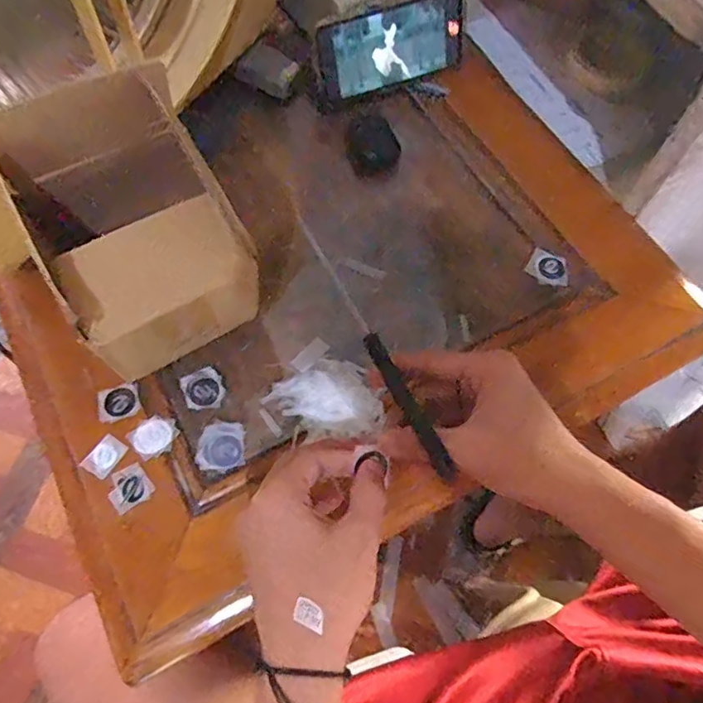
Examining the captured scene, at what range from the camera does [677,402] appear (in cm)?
108.0

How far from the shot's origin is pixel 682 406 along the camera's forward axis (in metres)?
1.073

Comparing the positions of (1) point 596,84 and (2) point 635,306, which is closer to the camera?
(2) point 635,306

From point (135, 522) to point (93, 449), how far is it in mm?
69

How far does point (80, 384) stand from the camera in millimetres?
465

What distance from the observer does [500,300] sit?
54.2 centimetres

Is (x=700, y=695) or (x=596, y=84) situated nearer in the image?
(x=700, y=695)

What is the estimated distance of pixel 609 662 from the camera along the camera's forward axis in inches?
16.06

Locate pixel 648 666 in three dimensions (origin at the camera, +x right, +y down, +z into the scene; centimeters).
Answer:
(21.5, 22.8, 39.8)

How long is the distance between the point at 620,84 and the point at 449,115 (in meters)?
0.208

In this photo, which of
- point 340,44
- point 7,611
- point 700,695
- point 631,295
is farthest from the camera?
point 7,611

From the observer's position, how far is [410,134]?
0.601m

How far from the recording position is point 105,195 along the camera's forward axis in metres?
0.416

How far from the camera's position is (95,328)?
1.237 ft

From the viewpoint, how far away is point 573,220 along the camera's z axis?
0.549 metres

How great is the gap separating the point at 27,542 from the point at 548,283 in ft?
3.145

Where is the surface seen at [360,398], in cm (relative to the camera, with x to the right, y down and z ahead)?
(0.8, 3.9, 46.2)

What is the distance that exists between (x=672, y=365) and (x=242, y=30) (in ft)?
1.741

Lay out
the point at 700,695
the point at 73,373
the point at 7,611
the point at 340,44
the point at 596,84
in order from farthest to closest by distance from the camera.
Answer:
the point at 7,611 > the point at 596,84 > the point at 340,44 > the point at 73,373 > the point at 700,695

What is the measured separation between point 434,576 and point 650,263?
64.4 cm

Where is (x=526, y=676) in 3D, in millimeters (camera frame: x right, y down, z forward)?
(139, 258, 438)

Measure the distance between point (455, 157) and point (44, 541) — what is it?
0.928m

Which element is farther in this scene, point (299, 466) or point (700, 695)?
point (700, 695)
